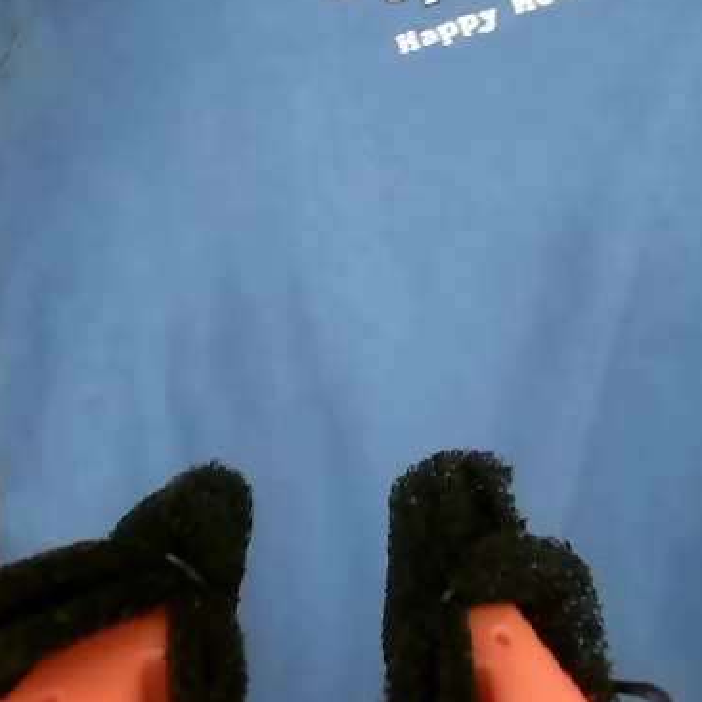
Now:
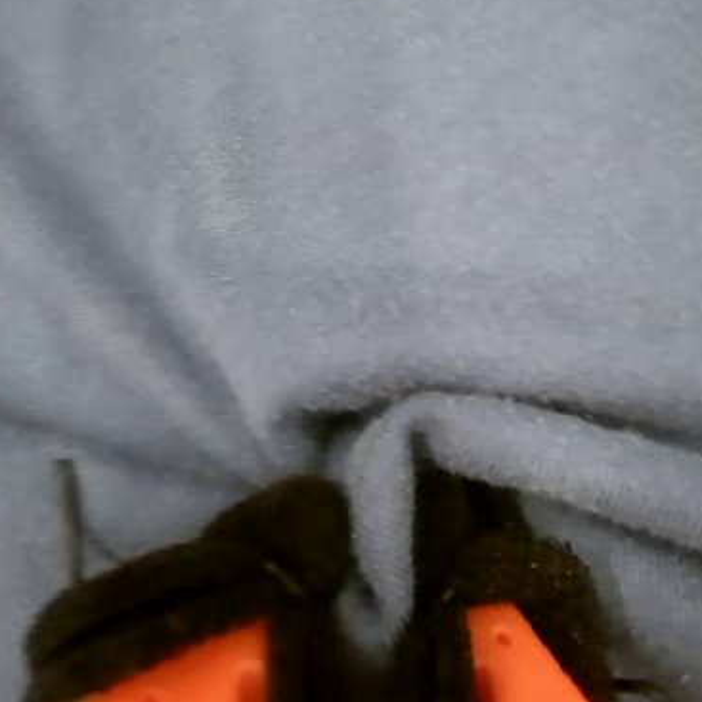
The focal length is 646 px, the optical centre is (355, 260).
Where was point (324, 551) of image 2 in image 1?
on the gripper
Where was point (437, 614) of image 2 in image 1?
on the gripper
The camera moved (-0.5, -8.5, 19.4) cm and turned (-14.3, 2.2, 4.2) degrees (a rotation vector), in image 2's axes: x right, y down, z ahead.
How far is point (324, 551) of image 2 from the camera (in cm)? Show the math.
In image 1: it moves with the camera, so can't triangulate
Estimated depth ≈ 8.9 cm
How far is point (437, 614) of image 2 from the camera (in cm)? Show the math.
In image 1: it moves with the camera, so can't triangulate
Estimated depth ≈ 8.2 cm
